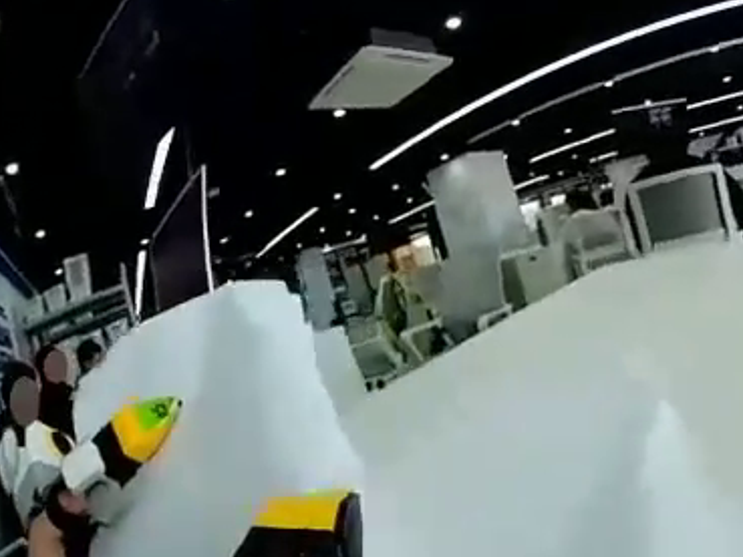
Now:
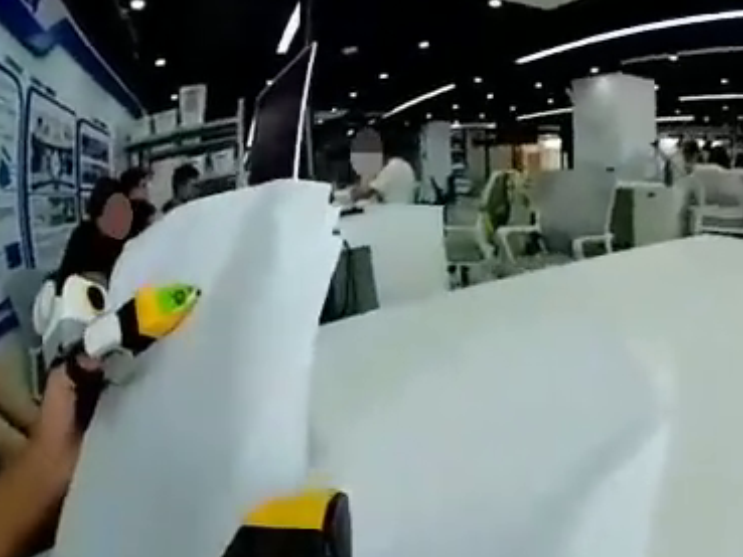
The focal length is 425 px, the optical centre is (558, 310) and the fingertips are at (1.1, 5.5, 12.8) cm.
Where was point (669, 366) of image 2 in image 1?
[637, 361]
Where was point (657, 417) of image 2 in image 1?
[654, 398]
